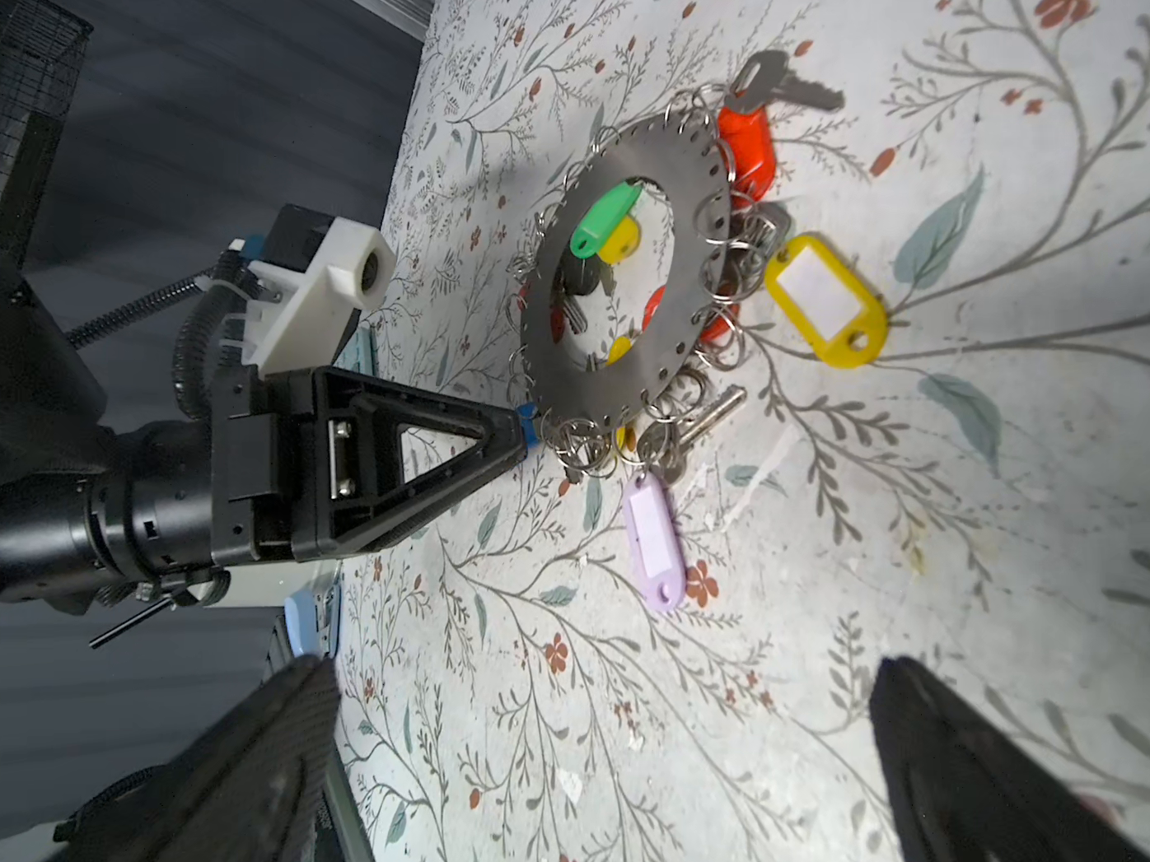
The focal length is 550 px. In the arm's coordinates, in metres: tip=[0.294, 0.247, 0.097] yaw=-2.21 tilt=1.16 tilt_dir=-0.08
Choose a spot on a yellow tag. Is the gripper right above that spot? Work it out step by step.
Yellow tag: pixel (828, 302)
Going straight down, the gripper lands at: (852, 664)
Error right in the image ≈ 0.015 m (measured parallel to the ground, though from here the point appears left of the landing spot)
Error up in the image ≈ 0.092 m
Image right, in the arm's axes = (cos(yaw), sin(yaw)) = (cos(-2.21), sin(-2.21)) = (-0.597, -0.803)
Image up, in the arm's axes = (-sin(yaw), cos(yaw)) = (0.803, -0.597)
Move = error right × image right + error up × image up = 0.015 × (-0.597, -0.803) + 0.092 × (0.803, -0.597) = (0.065, -0.067) m
Target = tip + move = (0.294, 0.247) + (0.065, -0.067) = (0.359, 0.180) m
Length of the move = √(0.065² + (-0.067)²) = 0.093 m
Lined up (within 0.02 m)? 0.093 ≥ 0.02, so no
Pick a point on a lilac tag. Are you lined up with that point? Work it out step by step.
Lilac tag: pixel (655, 539)
Going straight down, the gripper lands at: (852, 664)
Error right in the image ≈ -0.067 m
Error up in the image ≈ 0.036 m
Image right, in the arm's axes = (cos(yaw), sin(yaw)) = (cos(-2.21), sin(-2.21)) = (-0.597, -0.803)
Image up, in the arm's axes = (-sin(yaw), cos(yaw)) = (0.803, -0.597)
Move = error right × image right + error up × image up = -0.067 × (-0.597, -0.803) + 0.036 × (0.803, -0.597) = (0.069, 0.032) m
Target = tip + move = (0.294, 0.247) + (0.069, 0.032) = (0.363, 0.279) m
Length of the move = √(0.069² + 0.032²) = 0.076 m
Lined up (within 0.02 m)? 0.076 ≥ 0.02, so no
